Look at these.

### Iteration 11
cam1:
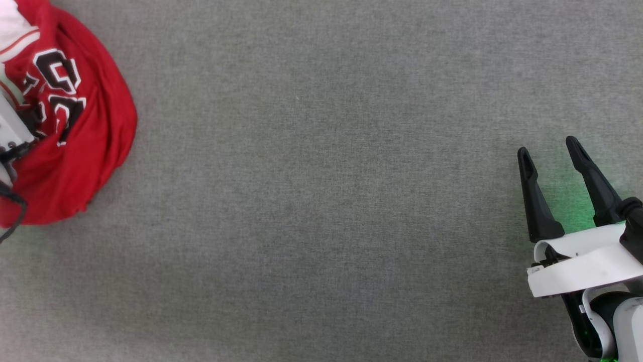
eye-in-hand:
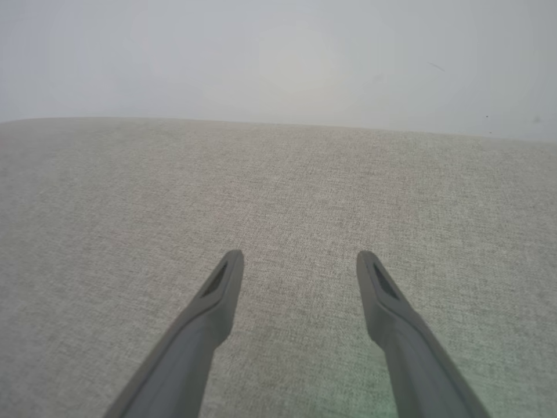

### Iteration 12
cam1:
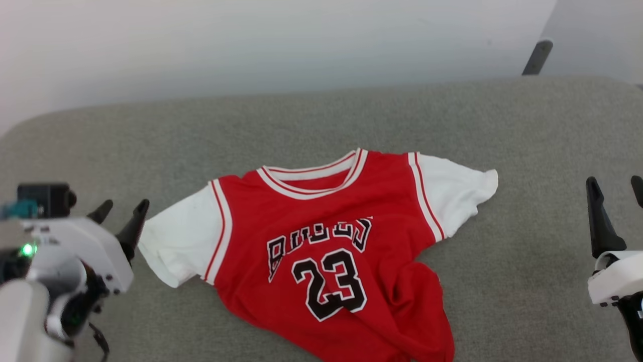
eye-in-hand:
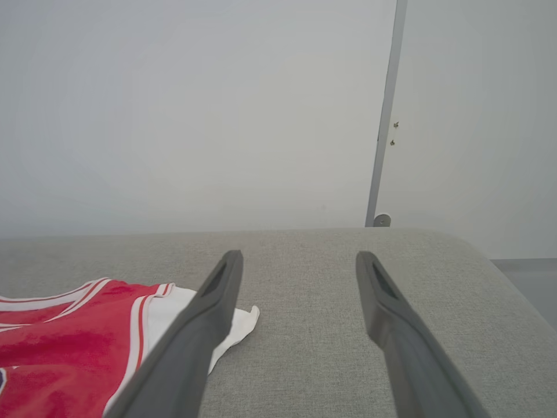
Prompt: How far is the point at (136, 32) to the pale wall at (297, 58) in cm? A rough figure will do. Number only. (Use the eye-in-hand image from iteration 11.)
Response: 27

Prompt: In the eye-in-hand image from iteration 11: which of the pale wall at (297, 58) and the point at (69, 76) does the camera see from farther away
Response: point at (69, 76)

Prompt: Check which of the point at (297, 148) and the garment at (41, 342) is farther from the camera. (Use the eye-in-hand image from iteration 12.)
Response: point at (297, 148)

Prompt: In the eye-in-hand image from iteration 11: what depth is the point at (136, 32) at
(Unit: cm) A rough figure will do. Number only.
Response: 47

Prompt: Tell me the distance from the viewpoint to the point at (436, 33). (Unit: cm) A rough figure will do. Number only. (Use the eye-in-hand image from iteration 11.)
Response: 34

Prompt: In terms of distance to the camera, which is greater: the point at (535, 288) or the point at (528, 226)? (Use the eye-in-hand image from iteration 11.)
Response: point at (528, 226)

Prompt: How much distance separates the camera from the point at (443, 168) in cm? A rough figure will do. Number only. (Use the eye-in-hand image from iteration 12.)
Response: 61

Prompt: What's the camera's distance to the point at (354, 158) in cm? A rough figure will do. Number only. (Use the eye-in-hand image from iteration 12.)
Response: 57

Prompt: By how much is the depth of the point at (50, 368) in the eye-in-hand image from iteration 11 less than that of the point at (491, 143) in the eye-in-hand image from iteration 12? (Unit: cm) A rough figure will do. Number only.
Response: 45

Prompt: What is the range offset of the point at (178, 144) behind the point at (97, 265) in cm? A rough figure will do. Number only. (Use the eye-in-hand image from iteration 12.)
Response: 16

